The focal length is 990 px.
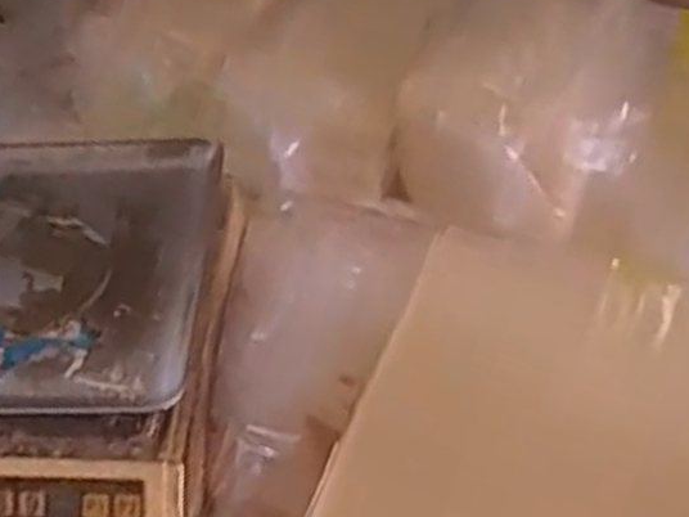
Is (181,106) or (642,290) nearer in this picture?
(642,290)

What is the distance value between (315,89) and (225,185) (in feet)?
0.314

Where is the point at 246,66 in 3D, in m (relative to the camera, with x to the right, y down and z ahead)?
(-0.073, -0.142, 0.738)

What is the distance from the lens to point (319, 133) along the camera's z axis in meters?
0.713

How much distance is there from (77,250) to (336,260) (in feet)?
0.635

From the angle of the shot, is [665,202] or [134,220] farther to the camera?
[665,202]

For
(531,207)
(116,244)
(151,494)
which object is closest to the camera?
(151,494)

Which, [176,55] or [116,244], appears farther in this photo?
[176,55]

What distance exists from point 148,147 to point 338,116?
0.135m

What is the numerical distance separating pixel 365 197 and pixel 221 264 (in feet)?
0.487

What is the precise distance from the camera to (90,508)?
52.8 cm

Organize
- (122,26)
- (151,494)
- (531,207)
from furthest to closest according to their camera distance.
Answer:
(122,26), (531,207), (151,494)

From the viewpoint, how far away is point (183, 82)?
0.757m

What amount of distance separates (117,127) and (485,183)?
0.996 ft

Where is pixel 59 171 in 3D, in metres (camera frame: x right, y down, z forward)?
(-0.196, -0.060, 0.678)

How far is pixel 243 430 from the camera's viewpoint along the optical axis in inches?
24.38

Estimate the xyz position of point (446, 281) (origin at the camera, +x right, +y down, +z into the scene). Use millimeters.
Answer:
(73, 16, 711)

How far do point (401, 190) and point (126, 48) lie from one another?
0.241 m

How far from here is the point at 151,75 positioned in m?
0.763

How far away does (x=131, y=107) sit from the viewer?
77.9cm

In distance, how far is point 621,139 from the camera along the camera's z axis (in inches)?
28.03

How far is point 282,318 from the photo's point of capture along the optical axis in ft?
2.243

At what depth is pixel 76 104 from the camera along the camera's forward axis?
81.3cm
